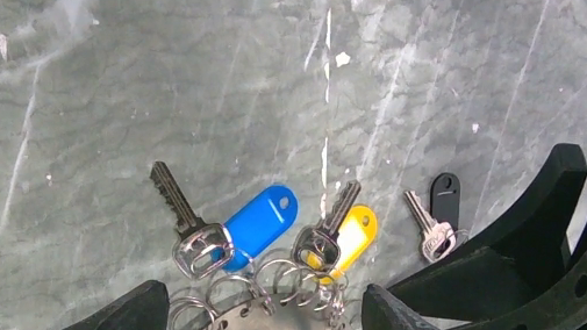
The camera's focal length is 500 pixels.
In a copy of this image mirrored top-to-bottom, is the yellow key at (x=358, y=229) to the right or left of the blue key at (x=258, y=223)? right
If you reflected this image in a mirror held along its side edge, would the reflection show the blue key at (x=258, y=223) to the right or left of the yellow key at (x=358, y=229)? right
